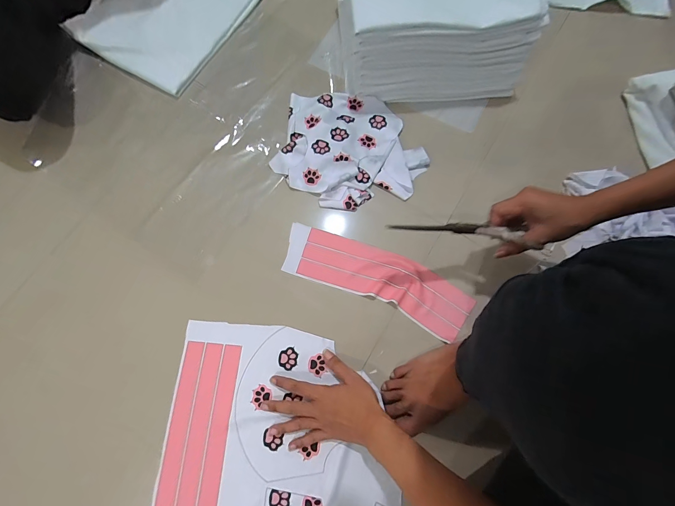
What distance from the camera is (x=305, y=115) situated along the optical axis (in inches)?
26.15

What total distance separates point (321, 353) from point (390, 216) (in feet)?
0.960

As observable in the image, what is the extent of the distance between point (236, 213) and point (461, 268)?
453 millimetres

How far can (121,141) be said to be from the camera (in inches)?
26.37

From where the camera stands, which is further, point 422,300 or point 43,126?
point 43,126

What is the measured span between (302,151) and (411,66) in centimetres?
27.2

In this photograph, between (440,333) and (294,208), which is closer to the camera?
(440,333)

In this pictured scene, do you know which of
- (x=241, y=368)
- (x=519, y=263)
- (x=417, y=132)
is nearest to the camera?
(x=241, y=368)

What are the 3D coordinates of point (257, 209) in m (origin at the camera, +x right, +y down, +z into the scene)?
(-0.159, -0.086, 0.628)

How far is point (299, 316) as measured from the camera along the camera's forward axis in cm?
57.3

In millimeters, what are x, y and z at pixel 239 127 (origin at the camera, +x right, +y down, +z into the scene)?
(-204, -260, 657)

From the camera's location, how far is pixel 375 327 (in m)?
0.571

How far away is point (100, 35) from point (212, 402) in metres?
0.792

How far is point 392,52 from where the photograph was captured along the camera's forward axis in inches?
23.45

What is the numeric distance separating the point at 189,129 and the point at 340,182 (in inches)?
14.18

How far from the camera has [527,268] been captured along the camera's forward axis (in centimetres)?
60.4

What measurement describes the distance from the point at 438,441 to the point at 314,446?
0.671ft

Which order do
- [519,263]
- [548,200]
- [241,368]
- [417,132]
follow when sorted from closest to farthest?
[548,200] → [241,368] → [519,263] → [417,132]

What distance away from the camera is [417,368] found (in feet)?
1.717

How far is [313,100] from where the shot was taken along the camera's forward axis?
66.9 cm

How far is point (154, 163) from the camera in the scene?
2.199 ft

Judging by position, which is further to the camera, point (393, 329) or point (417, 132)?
point (417, 132)

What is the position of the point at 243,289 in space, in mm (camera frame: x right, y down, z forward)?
(-175, 68, 589)
